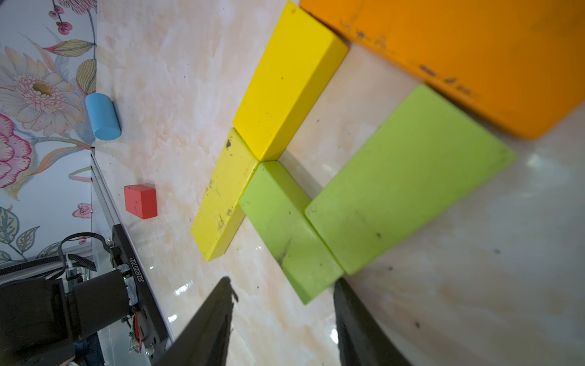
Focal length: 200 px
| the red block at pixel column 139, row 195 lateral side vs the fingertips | Left |
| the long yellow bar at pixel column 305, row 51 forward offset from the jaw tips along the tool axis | 3.3 cm |
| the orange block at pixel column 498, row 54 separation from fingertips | 10.5 cm |
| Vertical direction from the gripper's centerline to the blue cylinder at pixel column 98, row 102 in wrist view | Up |
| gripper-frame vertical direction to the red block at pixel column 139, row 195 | Down |
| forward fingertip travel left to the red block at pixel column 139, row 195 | 12.7 cm |
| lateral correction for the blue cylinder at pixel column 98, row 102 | 26.1 cm left |
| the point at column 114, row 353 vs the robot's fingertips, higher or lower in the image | Lower |
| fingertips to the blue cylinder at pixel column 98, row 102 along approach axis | 22.9 cm |
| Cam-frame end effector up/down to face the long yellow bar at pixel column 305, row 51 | Up |
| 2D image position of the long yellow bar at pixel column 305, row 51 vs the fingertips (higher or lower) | Higher |
